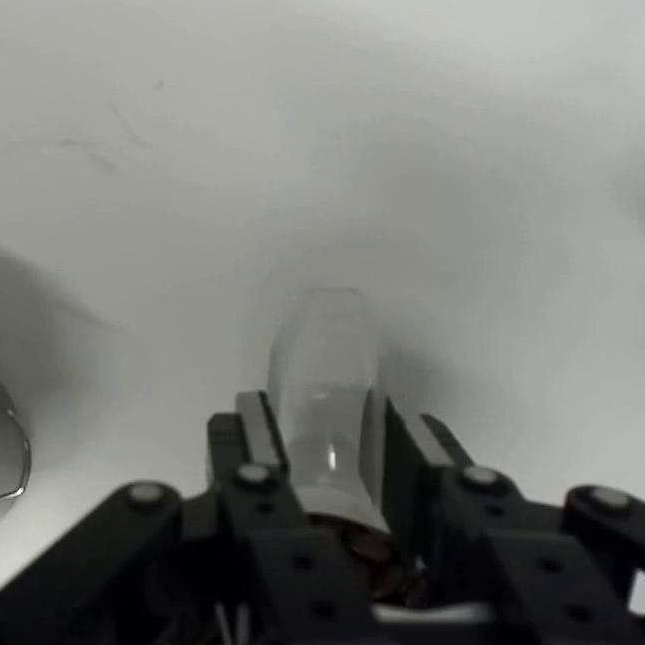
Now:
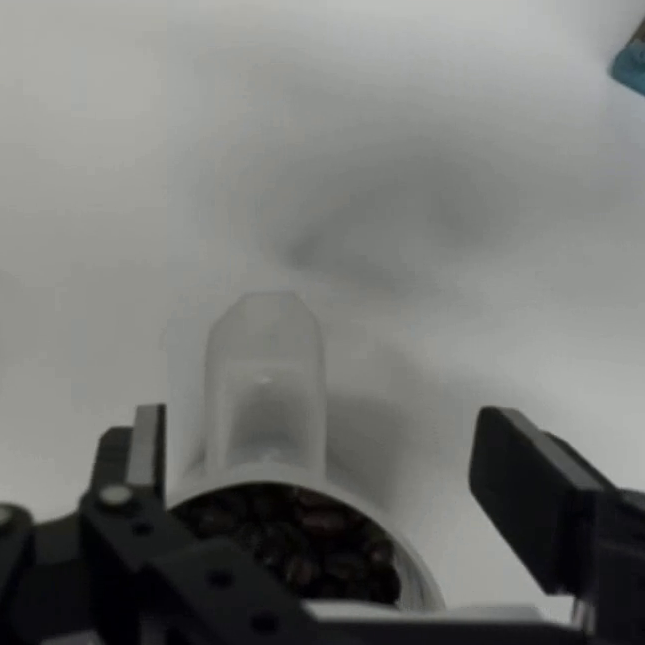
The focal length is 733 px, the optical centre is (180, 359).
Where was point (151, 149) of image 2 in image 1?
[269, 250]
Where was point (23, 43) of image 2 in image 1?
[175, 149]
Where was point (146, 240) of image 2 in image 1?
[254, 323]
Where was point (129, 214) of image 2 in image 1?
[243, 300]
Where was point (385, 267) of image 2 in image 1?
[451, 374]
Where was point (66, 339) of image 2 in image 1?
[174, 395]
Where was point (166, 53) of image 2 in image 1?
[293, 174]
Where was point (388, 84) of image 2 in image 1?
[474, 226]
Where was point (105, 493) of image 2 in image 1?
on the gripper
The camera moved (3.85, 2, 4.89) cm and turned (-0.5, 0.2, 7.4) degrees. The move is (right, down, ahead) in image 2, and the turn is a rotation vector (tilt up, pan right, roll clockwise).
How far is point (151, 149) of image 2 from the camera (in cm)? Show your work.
Match in image 1: (269, 250)
Lens distortion: small
Corrected for the turn = (269, 250) rotated by (0.5, -0.2, -7.4) degrees = (251, 233)
Disparity in x = 251 - 151 = 100 px
Pixels from centre = 251 - 180 = 71 px
Depth = (focal length * move right - pixels from centre * move ahead) / disparity = (733 * 3.85 - 71 * 4.89) / 100 = (2822.05 - 347.19) / 100 = 2474.86 / 100 = 24.7 cm
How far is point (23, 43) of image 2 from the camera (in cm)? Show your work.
Match in image 1: (175, 149)
Lens distortion: small
Corrected for the turn = (175, 149) rotated by (0.5, -0.2, -7.4) degrees = (145, 145)
Disparity in x = 145 - 23 = 122 px
Pixels from centre = 145 - 180 = -35 px
Depth = (focal length * move right - pixels from centre * move ahead) / disparity = (733 * 3.85 - (-35) * 4.89) / 122 = (2822.05 - (-171.15)) / 122 = 2993.2 / 122 = 24.5 cm
